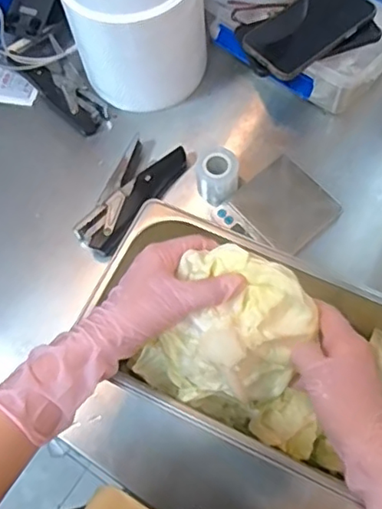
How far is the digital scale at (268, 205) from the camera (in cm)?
69.0
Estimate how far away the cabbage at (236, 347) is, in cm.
47.7
